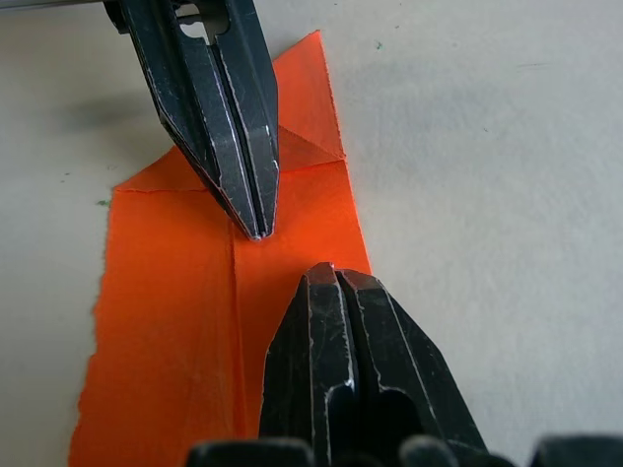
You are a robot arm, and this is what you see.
Operator: Compute the norm of the vector from the surface at (484, 220) to the surface at (40, 450). (Unit: mm)
Robot: 130mm
Operator: What distance separates the surface at (558, 122) from the camera, in mm?
Robot: 138mm
Operator: Please tell me the depth of the surface at (336, 102) as seen from the camera. (Unit: mm)
Robot: 140mm
Operator: Distance of the surface at (144, 390) from the lens, in mm?
Robot: 93mm
Operator: Tell me how far it is between the surface at (558, 122) and the surface at (144, 390). (Unit: mm)
Robot: 159mm
Operator: What is the true 3D distance from the surface at (203, 402) to the surface at (336, 102), in mm?
Robot: 106mm
